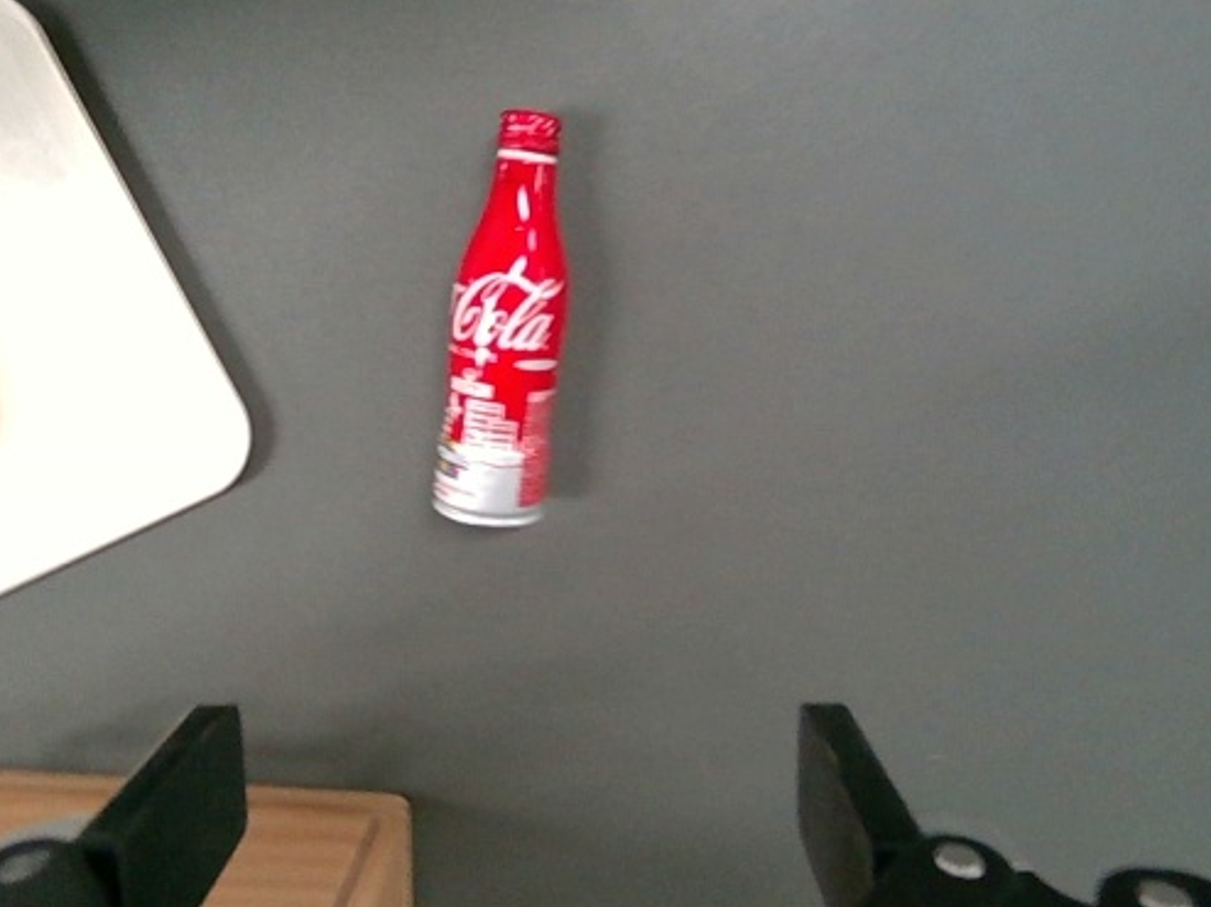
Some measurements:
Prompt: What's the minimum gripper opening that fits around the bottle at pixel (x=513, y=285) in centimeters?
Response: 4.9

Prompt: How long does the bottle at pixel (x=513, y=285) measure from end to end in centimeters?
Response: 18.7

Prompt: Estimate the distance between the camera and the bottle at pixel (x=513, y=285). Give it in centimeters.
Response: 41.2

